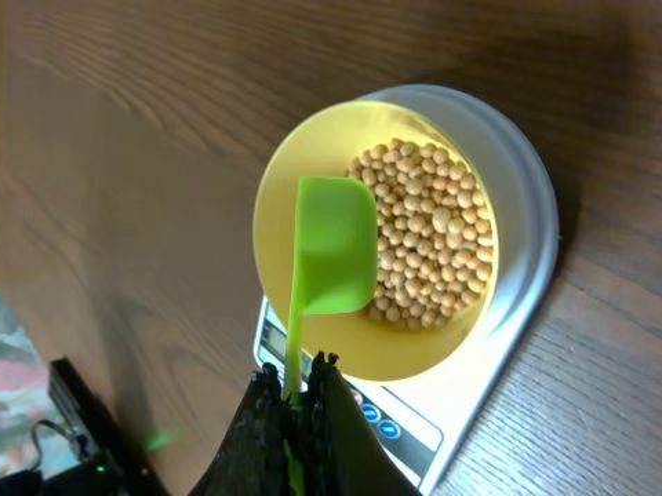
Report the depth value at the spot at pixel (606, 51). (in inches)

8.0 inches.

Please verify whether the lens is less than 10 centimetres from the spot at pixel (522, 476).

no

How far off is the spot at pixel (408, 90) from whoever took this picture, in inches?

Depth: 8.8 inches.

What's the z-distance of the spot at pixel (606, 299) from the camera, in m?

It's 0.213 metres away.

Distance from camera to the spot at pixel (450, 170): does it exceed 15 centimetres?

yes

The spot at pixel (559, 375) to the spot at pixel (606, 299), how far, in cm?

Best guess: 4.3 centimetres.

